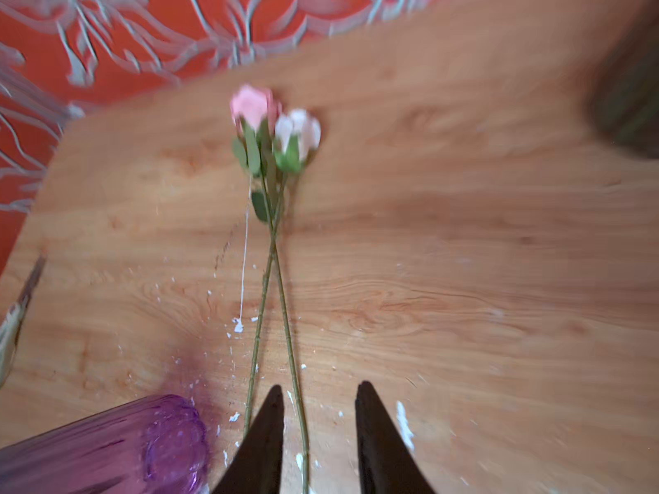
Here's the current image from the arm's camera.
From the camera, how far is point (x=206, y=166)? 37.8 cm, roughly.
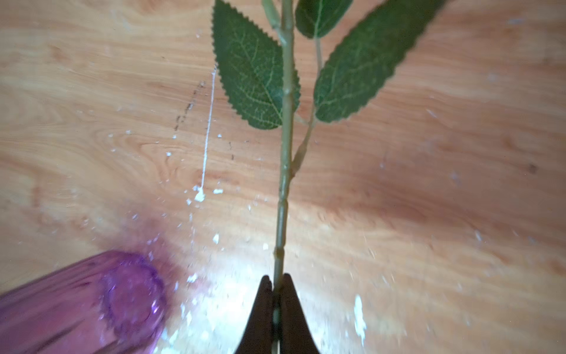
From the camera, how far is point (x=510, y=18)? 14.9 cm, roughly.
